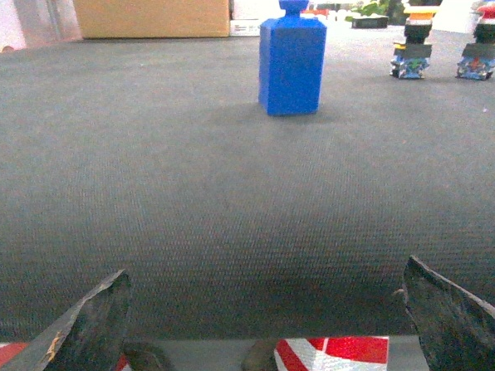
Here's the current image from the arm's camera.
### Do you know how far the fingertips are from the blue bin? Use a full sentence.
The blue bin lies roughly 22.4 centimeters from the fingertips.

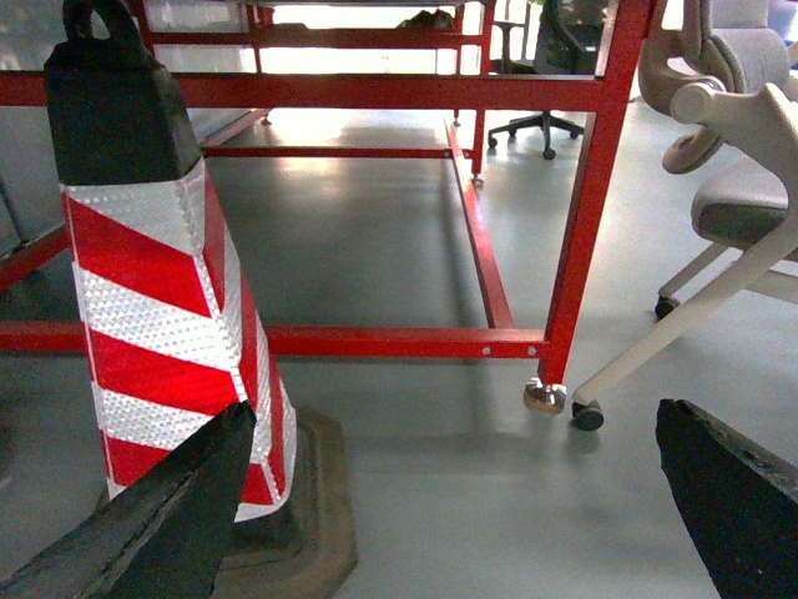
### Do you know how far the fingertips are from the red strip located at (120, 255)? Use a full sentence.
The red strip located at (120, 255) lies roughly 44.9 centimeters from the fingertips.

